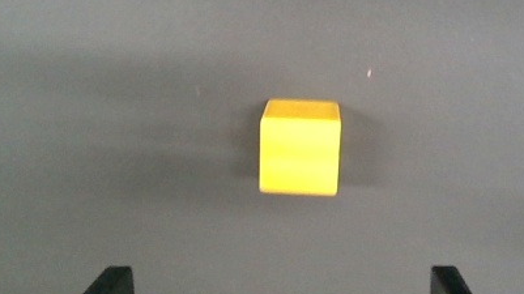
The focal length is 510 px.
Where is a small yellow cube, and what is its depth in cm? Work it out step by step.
Location: (302, 147)
Opposite edges: (259, 148), (340, 148)
Size in pixels = 340 − 259 = 81 px
True size ≈ 5.1 cm
Depth = focal length × true size / size in pixels = 510 × 5.1 / 81 = 32.1 cm
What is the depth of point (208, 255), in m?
0.39
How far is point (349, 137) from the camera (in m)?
0.37
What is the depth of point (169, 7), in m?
0.35
